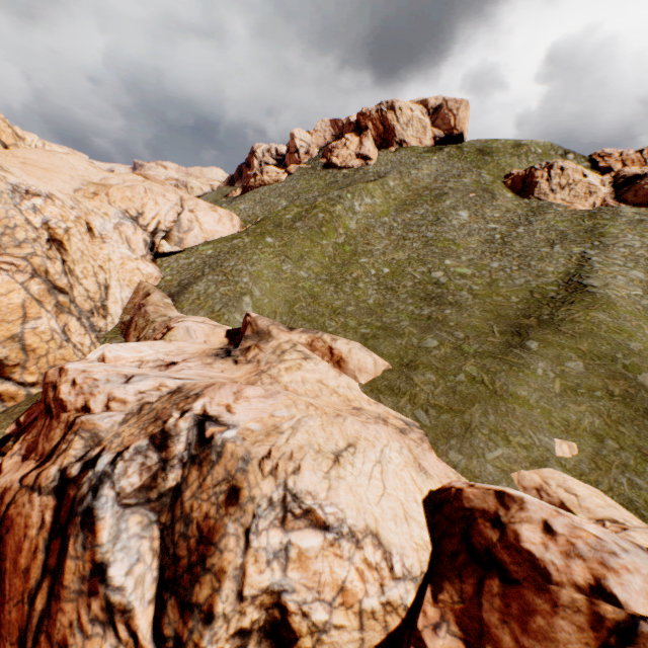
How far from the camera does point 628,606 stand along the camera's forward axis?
6.96m

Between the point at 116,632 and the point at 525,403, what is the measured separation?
63.3ft

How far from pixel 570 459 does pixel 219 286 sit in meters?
28.7

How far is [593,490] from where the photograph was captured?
527 inches

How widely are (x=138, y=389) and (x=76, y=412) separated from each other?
2468 mm

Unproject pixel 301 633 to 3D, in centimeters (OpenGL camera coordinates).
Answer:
(-57, -777, -814)

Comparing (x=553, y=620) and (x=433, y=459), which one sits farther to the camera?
(x=433, y=459)

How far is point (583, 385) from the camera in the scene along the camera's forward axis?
61.3 ft

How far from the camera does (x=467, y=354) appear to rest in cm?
2230

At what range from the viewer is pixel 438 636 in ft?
25.7

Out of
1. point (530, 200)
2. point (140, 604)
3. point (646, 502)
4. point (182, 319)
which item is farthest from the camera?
point (530, 200)

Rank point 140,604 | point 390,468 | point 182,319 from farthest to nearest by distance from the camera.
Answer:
point 182,319 > point 390,468 > point 140,604

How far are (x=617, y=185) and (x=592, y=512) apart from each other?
5502 cm

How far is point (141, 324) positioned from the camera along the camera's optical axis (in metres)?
26.6

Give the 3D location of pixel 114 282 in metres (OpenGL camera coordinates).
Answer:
(-19.35, 3.79, -29.98)

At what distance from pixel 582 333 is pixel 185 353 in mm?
27003

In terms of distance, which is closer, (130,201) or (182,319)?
(182,319)

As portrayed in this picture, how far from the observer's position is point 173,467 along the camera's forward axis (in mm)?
10289

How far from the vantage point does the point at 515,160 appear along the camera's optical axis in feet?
212

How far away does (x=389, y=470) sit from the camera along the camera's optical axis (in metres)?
11.0

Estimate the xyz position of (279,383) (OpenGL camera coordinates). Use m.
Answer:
(-2.34, -3.15, -17.22)

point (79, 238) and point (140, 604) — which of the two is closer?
point (140, 604)

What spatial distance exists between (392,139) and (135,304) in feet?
229
